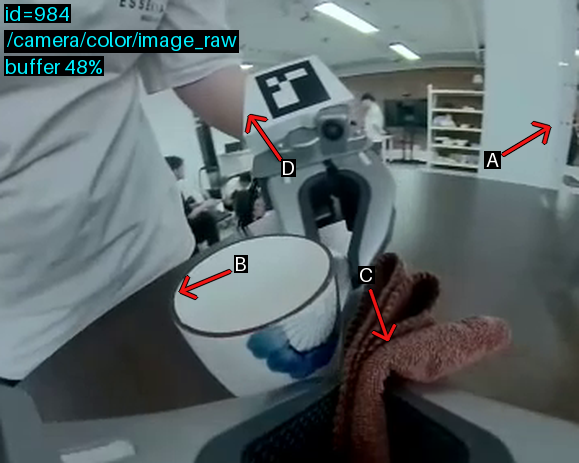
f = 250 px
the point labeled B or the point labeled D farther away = the point labeled D
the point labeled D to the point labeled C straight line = 0.19 metres
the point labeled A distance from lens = 0.42 metres
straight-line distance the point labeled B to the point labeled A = 0.88 metres
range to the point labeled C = 0.09 metres
